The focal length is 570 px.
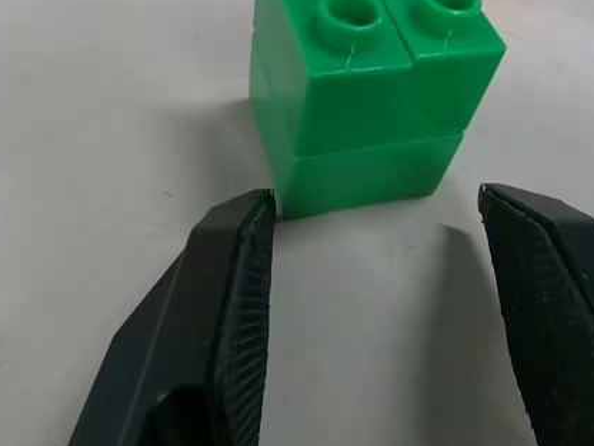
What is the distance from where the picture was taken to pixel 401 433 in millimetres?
84

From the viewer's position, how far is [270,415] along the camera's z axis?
0.084m

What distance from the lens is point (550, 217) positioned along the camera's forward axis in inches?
3.21

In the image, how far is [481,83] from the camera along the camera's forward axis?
8.1cm

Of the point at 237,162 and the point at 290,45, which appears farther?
the point at 237,162

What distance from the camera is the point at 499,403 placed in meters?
0.086

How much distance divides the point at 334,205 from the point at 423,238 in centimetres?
1.8

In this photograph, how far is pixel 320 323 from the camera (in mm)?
92

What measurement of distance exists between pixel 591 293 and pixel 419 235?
0.133 feet

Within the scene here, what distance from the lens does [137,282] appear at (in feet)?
0.310

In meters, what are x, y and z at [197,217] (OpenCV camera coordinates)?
(-0.018, -0.001, 0.102)

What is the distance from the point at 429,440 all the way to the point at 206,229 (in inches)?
1.76

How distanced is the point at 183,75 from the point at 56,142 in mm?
29

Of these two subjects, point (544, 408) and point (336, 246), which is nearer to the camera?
point (544, 408)

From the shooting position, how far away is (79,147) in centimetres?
10.8

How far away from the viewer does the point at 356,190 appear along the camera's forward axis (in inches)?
3.81

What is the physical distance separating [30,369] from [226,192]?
4.2cm

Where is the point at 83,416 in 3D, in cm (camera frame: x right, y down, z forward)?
(-2.2, 2.0, 6.1)

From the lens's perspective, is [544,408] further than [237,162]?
No

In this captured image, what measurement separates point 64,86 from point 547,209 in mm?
95

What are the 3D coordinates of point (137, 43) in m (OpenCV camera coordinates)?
(-0.035, -0.040, 0.123)
